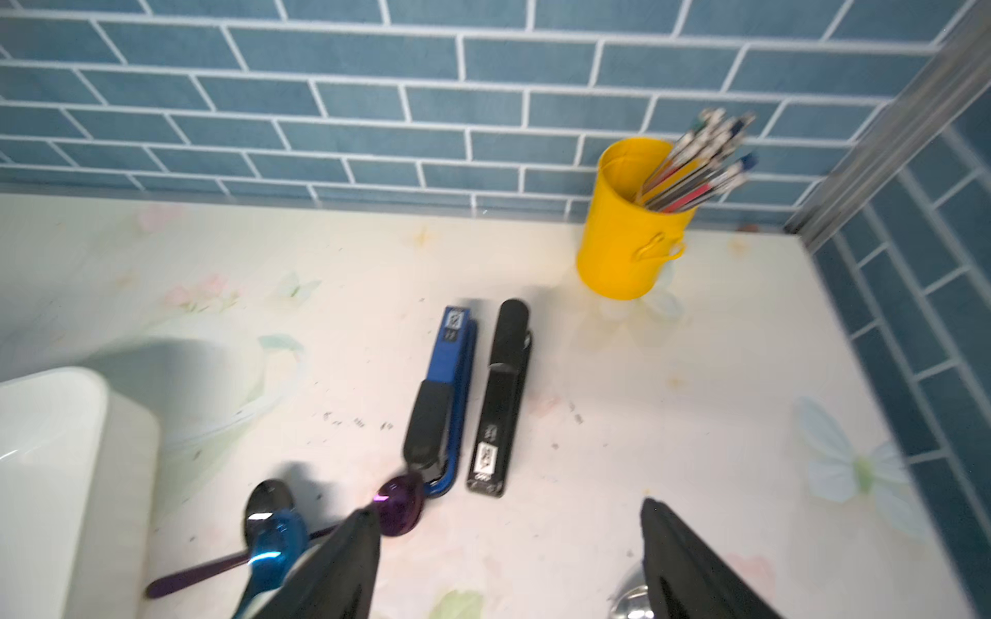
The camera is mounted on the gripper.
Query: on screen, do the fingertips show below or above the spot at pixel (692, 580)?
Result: above
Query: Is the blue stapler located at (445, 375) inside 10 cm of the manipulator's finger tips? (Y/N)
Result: N
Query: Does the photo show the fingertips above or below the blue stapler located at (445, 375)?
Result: below
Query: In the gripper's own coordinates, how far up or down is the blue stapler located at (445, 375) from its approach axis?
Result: down 8.0 cm
